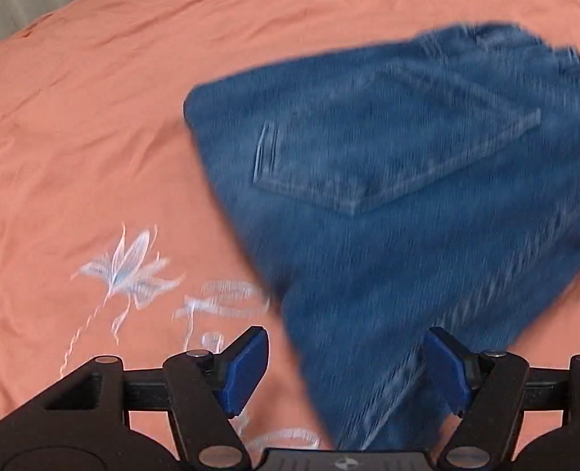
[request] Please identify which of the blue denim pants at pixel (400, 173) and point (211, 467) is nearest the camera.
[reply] point (211, 467)
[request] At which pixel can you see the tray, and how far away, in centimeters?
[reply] No tray in view, so I can't say.
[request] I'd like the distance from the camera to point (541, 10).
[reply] 37.2 centimetres
